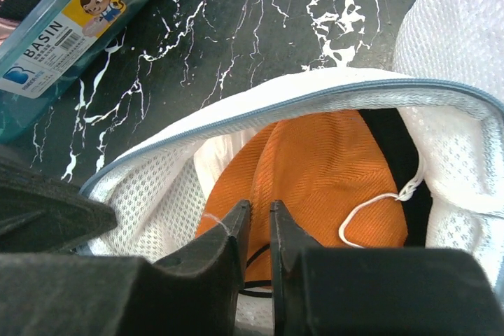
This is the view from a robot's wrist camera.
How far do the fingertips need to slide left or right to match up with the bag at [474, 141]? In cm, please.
Approximately 9.6 cm to the right.
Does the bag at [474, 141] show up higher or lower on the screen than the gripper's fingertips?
The bag at [474, 141] is higher in the 2D image.
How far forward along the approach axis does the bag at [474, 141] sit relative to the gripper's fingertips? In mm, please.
About 11 mm, forward only.
